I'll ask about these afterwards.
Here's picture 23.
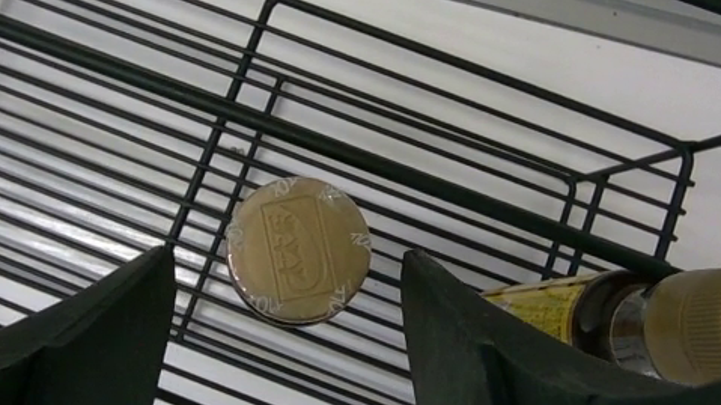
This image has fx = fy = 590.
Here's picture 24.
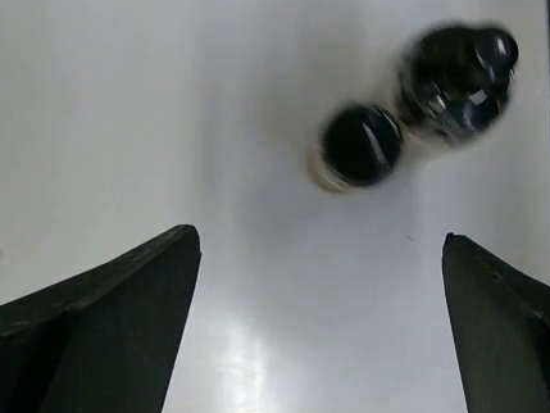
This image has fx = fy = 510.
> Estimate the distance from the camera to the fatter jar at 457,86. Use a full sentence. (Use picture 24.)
From the lens, the fatter jar at 457,86 is about 22.5 cm away.
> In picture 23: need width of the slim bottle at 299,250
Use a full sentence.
The physical width of the slim bottle at 299,250 comes out to 2.8 cm.
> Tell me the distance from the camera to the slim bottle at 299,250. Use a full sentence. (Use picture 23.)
The distance from the camera to the slim bottle at 299,250 is 11.2 cm.
